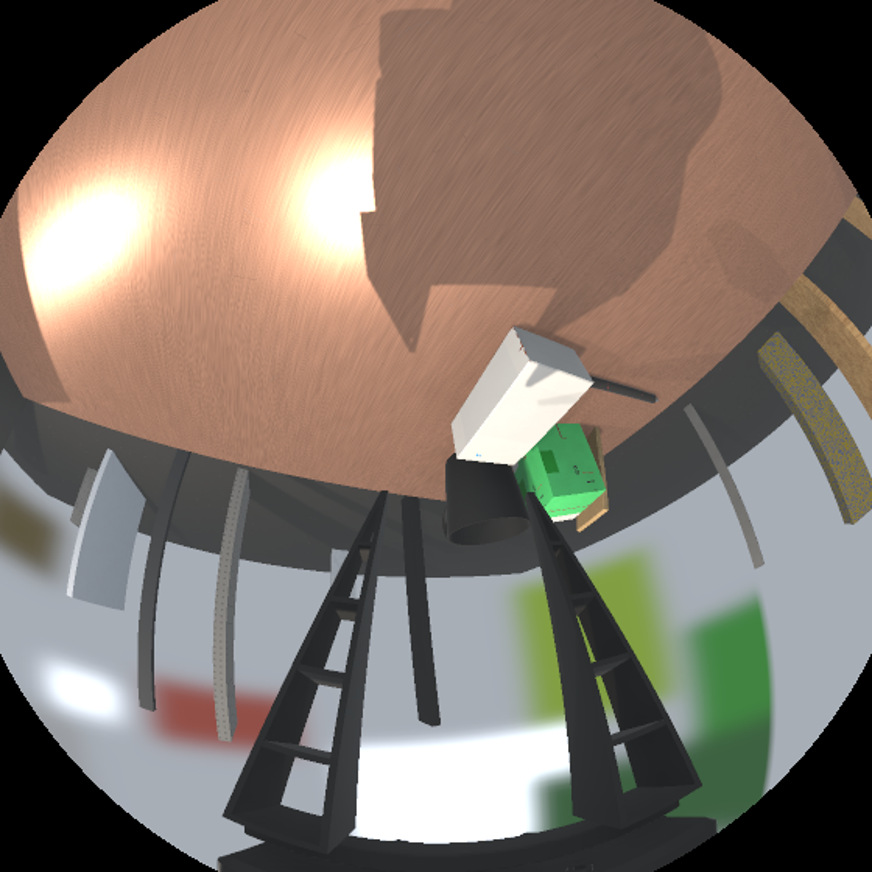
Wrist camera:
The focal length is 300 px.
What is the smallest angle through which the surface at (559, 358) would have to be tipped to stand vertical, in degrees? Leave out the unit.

0

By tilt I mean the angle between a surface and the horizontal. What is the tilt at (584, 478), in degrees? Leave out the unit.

90

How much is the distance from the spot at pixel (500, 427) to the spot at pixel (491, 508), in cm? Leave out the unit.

7

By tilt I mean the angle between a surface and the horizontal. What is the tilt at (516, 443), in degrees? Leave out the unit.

0

